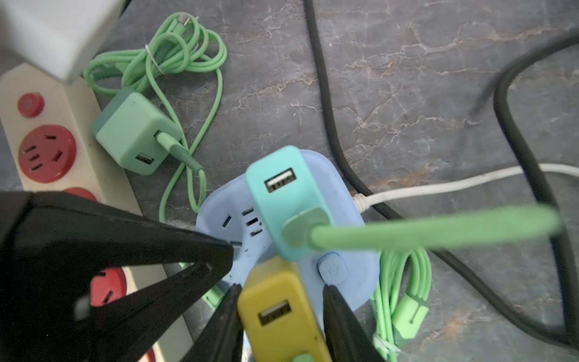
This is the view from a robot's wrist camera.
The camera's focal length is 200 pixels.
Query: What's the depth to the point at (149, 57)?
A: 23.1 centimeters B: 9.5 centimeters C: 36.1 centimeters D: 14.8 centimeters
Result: D: 14.8 centimeters
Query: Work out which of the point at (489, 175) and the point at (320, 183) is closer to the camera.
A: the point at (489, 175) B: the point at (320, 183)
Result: B: the point at (320, 183)
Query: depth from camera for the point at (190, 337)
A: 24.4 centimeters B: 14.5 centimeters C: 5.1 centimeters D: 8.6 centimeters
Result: B: 14.5 centimeters
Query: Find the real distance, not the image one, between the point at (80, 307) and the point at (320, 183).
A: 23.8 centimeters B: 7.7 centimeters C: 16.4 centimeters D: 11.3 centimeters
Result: D: 11.3 centimeters
